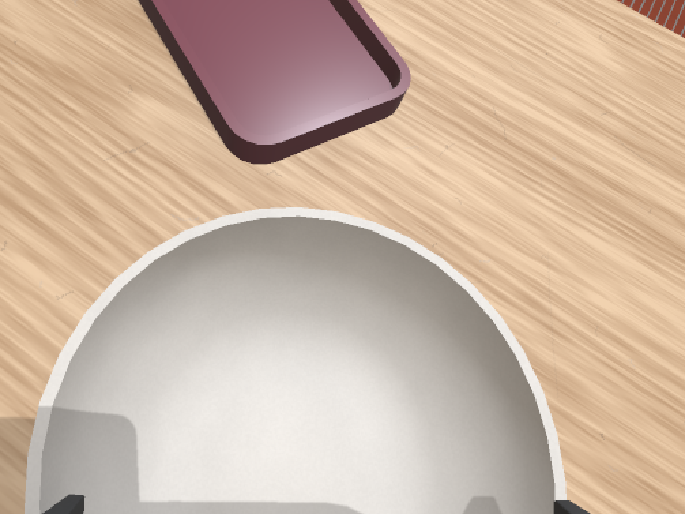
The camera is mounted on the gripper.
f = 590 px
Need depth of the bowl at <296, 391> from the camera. about 18.3 cm
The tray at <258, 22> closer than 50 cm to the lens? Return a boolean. true
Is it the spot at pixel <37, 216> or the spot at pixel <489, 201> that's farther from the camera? the spot at pixel <489, 201>
